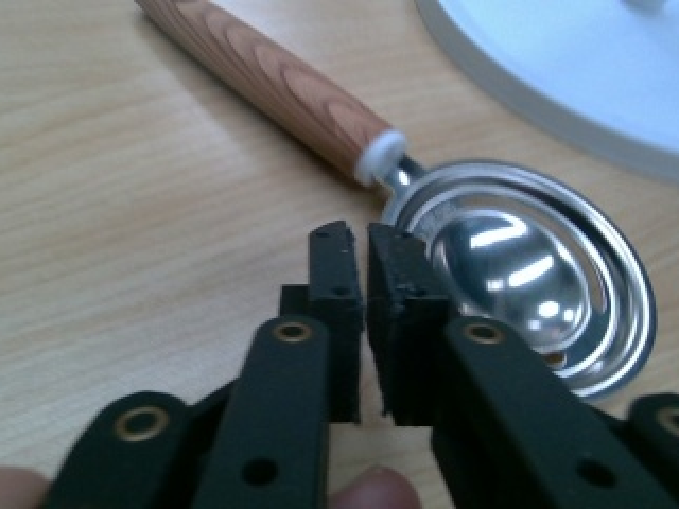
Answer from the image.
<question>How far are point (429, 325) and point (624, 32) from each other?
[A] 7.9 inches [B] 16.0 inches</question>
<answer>[A]</answer>
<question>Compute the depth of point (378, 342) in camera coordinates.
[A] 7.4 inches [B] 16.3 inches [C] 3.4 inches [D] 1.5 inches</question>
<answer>[C]</answer>
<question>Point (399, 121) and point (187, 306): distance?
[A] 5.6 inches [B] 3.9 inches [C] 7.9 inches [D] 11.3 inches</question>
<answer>[B]</answer>
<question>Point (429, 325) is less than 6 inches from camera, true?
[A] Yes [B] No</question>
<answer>[A]</answer>
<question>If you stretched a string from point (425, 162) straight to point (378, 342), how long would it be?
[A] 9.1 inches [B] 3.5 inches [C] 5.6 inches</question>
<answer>[B]</answer>
